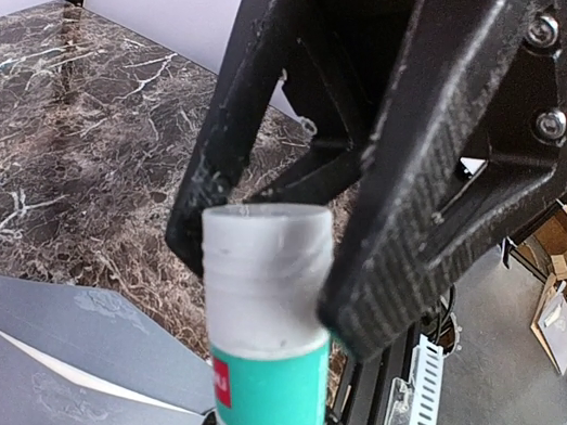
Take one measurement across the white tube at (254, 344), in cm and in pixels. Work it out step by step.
Physical span ≈ 2.1 cm
Edges: (210, 344), (329, 344)
Apparent span = 329 - 210 = 119 px
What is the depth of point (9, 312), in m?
0.229
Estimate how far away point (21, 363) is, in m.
0.211
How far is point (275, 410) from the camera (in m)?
0.062
